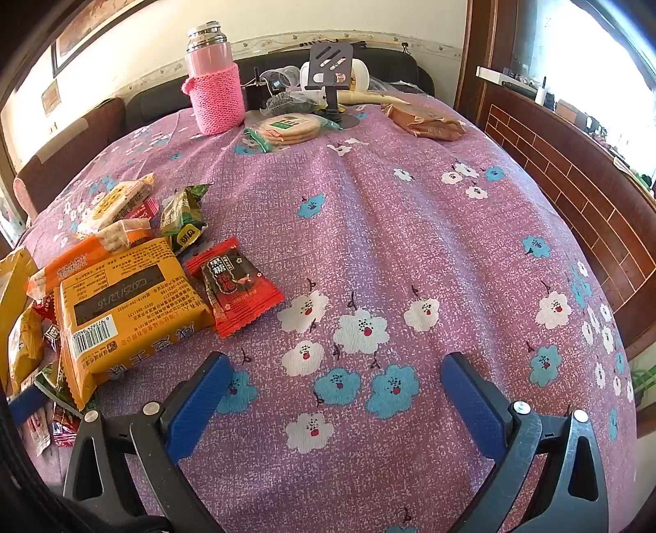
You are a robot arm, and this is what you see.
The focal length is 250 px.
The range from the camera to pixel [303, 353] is 0.113 meters.
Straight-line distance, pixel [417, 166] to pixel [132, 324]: 0.244 meters.
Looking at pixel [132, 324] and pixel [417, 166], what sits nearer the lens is pixel [132, 324].
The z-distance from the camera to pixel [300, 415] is 0.097 meters.
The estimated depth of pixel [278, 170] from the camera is 0.208 meters.
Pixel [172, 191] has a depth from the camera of 0.200 meters.
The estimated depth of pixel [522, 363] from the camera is 0.100 meters.
